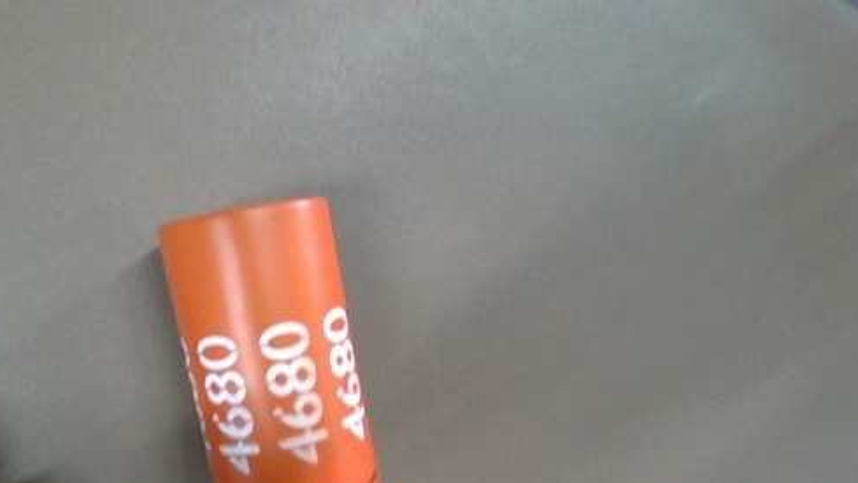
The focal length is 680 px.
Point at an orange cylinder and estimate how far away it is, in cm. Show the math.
Position in the image: (253, 274)
Opposite edges: (190, 380), (352, 350)
Apparent span = sqrt((352 - 190)**2 + (380 - 350)**2) = 165 px
Actual span ~ 4.2 cm
Depth = focal length * actual span / apparent span = 680 * 4.2 / 165 = 17.3 cm
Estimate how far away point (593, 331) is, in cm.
23.0
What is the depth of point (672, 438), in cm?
24.2
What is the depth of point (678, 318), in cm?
23.7
